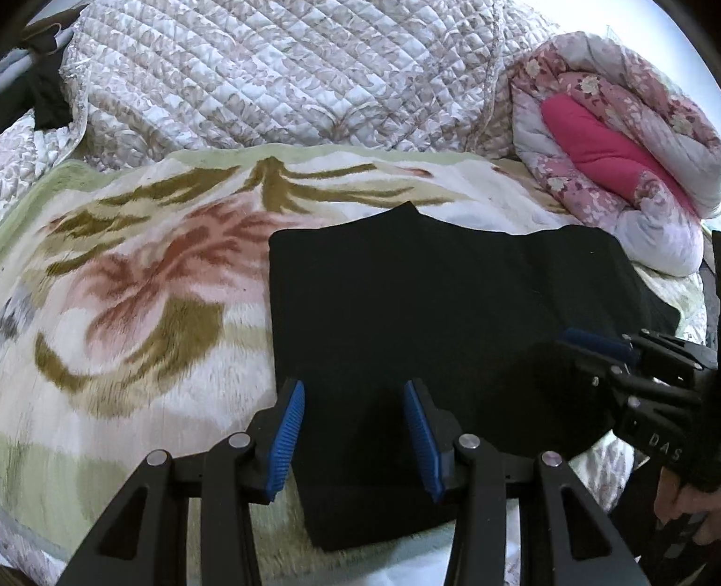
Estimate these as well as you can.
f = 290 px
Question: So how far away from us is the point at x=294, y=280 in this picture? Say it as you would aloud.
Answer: Seventeen centimetres.

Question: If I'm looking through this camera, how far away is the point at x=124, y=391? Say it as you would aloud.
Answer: Eleven centimetres.

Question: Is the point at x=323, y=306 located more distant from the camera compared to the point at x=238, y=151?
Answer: No.

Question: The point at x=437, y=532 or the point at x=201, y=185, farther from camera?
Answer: The point at x=201, y=185.

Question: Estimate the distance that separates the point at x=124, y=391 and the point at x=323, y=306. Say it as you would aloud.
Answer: Thirteen centimetres.

